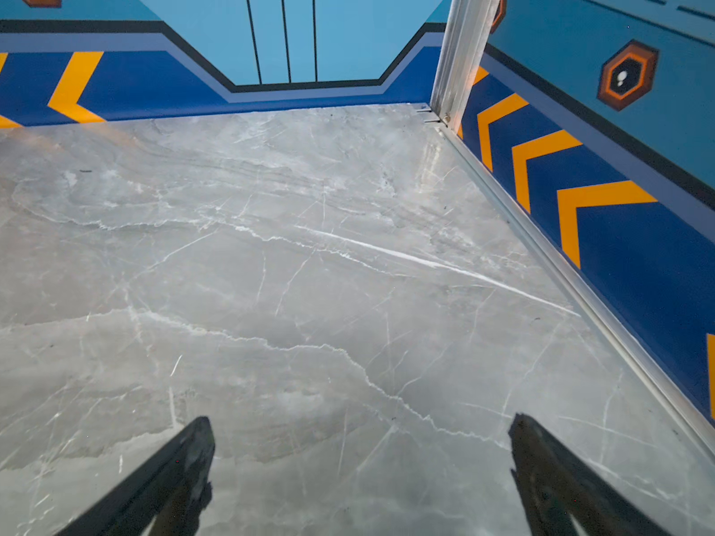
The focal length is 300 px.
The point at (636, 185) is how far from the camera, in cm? about 24.9 cm
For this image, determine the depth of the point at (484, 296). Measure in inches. about 9.0 in
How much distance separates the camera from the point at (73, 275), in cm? about 21.6 cm
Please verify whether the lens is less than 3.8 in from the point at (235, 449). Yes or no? no
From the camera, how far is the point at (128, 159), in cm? about 29.8 cm
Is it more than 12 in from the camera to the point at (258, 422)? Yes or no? no
